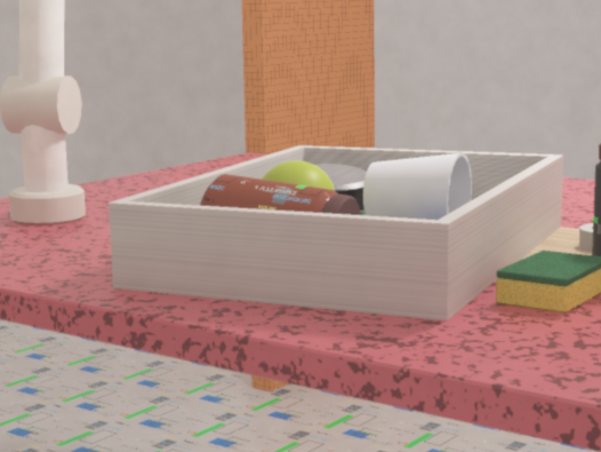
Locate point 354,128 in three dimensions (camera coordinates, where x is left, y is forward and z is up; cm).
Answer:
(-13.1, 294.7, 23.4)

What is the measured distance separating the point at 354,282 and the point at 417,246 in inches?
2.38

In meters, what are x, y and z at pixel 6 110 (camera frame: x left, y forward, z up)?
(0.324, 1.334, 0.127)

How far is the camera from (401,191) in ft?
3.88

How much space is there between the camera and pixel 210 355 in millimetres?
918

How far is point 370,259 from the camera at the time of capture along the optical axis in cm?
94.5

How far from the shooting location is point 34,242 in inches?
49.41

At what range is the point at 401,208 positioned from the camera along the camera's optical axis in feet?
3.89

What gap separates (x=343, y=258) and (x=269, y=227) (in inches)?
2.64

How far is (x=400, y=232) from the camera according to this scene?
3.054 ft

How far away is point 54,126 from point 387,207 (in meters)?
0.39

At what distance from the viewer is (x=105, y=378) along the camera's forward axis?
9.516 feet

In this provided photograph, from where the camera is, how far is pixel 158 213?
3.332ft
